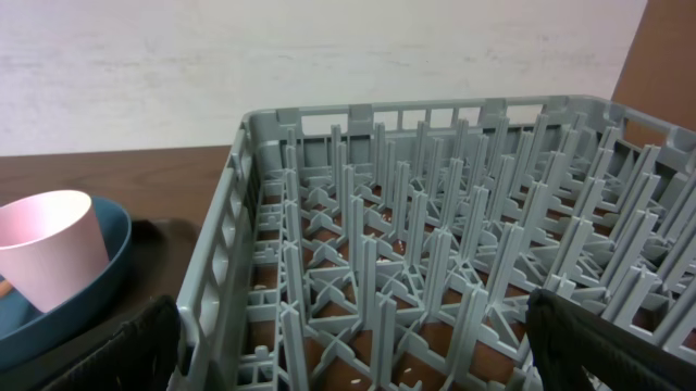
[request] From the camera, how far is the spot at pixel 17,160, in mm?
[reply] about 558 mm
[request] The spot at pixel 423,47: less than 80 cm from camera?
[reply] yes
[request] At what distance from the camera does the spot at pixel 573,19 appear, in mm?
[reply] about 535 mm
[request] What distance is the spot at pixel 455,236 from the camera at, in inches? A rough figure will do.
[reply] about 14 in
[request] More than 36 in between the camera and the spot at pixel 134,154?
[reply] no
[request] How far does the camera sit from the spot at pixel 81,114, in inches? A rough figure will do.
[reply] about 21 in
